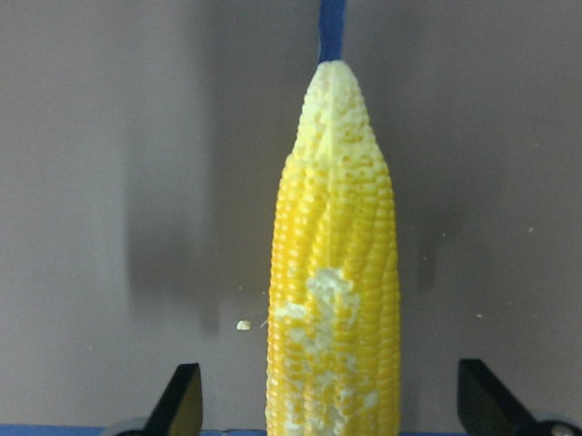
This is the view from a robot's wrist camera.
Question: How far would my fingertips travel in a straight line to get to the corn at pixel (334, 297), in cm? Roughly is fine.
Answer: It measures 4 cm.

